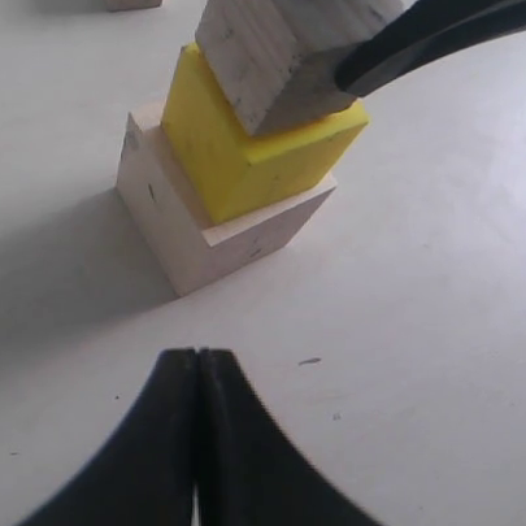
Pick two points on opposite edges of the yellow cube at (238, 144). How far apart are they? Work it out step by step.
Real span ~ 8.0 cm
Opposite edges: (162, 118), (324, 174)
Apparent span = sqrt((324 - 162)**2 + (174 - 118)**2) = 171 px
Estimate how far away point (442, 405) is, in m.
0.366
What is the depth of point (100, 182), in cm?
38.9
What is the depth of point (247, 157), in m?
0.247
